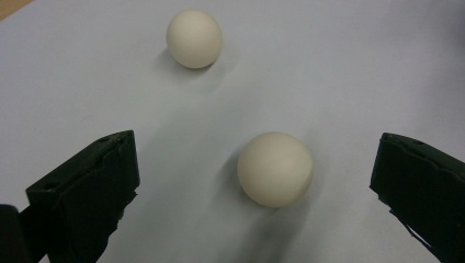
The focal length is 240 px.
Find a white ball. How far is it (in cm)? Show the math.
Pixel: (275, 166)
Edges: (275, 132), (275, 207)
Apparent size = 207 − 132 = 75 px
Real size ≈ 3.8 cm
Depth = focal length × real size ÷ apparent size = 240 × 3.8 ÷ 75 = 12.2 cm
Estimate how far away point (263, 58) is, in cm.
19.1
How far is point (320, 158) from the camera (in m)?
0.153
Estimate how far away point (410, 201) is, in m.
0.063
